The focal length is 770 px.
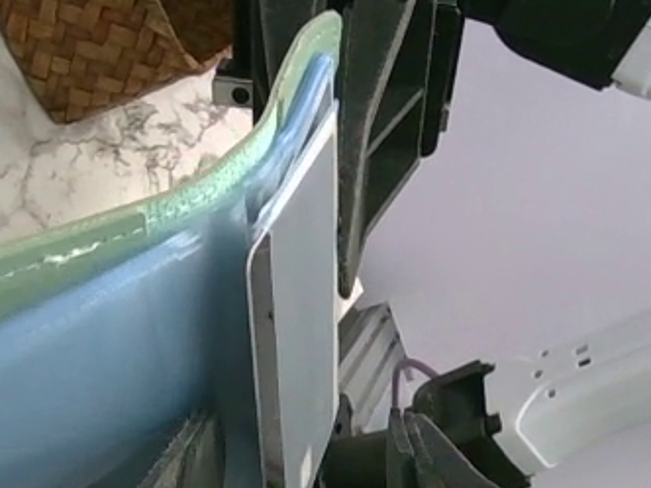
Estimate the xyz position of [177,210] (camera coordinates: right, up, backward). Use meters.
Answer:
(-0.022, 0.005, -0.116)

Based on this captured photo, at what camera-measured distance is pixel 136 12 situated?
34.7 cm

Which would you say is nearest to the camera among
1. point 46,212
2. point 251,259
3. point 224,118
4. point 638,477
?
point 251,259

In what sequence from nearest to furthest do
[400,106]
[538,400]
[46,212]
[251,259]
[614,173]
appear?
[251,259] < [400,106] < [46,212] < [538,400] < [614,173]

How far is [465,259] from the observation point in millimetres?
791

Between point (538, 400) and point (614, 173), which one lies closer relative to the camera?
point (538, 400)

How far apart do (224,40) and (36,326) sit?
0.38 meters

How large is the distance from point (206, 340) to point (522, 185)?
67.1 cm

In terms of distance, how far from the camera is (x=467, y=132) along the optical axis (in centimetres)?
76.2

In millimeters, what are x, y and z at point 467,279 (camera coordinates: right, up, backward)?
(147, -37, -795)

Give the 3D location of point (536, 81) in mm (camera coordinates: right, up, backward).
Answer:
(197, 150, -735)

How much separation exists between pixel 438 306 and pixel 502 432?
35.8cm

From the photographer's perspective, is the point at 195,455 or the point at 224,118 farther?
the point at 224,118

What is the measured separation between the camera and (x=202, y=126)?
0.54m

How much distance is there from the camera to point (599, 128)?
2.399 ft

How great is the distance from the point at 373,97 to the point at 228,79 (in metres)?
0.07

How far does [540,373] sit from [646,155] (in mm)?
348

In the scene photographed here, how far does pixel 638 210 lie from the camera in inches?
29.04

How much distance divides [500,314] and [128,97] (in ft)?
1.72

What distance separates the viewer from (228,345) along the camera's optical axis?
134 millimetres

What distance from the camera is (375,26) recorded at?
8.03 inches

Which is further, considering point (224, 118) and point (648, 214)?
point (648, 214)

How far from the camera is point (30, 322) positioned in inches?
3.95
